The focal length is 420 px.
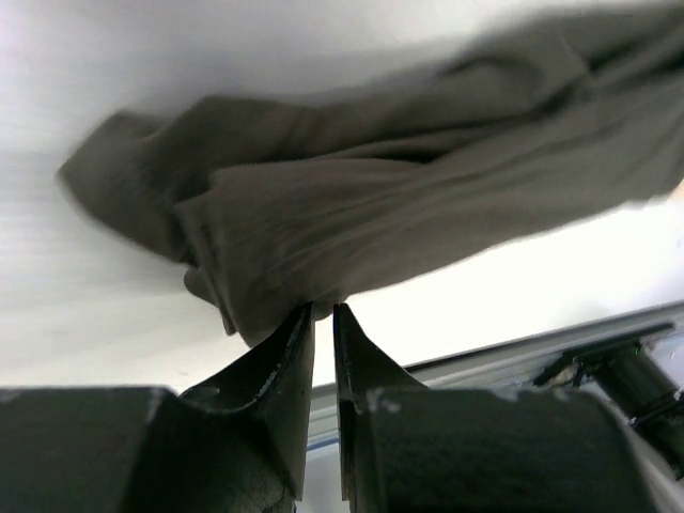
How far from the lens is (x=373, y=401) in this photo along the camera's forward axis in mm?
36

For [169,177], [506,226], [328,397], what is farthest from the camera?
[328,397]

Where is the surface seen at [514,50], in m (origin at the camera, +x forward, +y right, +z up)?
(0.118, 0.050, 0.060)

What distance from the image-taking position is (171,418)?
0.121 ft

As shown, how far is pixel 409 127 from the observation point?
0.124 m

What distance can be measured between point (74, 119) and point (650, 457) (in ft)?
1.688

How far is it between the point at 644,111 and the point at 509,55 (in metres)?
0.079

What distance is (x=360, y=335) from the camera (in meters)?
0.110

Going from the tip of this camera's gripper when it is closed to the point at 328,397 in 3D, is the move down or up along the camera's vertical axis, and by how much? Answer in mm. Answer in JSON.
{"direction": "down", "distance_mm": 66}

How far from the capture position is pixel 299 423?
107 mm

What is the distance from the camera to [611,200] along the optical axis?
7.77 inches

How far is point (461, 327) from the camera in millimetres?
256

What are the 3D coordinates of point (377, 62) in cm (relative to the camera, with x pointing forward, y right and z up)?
(10.7, 1.0, 5.1)

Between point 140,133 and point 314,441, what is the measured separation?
10.61 inches

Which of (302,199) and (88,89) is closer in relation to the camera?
(88,89)

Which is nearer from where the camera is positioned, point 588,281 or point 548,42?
point 548,42

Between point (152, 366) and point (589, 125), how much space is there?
0.620ft

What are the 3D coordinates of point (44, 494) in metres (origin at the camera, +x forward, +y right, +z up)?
(0.029, -0.021, -0.016)

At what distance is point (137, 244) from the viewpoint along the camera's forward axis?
4.56 inches

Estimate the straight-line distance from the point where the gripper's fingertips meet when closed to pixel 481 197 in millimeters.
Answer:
71

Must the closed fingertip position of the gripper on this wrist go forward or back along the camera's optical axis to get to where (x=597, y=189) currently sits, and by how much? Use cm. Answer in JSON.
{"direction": "forward", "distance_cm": 3.6}

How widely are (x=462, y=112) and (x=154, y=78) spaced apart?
3.35 inches

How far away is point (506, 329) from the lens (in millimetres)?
290

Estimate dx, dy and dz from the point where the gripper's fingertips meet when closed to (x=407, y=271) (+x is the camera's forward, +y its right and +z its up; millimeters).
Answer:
(23, 33, 13)

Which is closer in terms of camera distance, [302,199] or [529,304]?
[302,199]

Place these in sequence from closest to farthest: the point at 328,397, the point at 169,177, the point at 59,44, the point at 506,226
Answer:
the point at 59,44
the point at 169,177
the point at 506,226
the point at 328,397
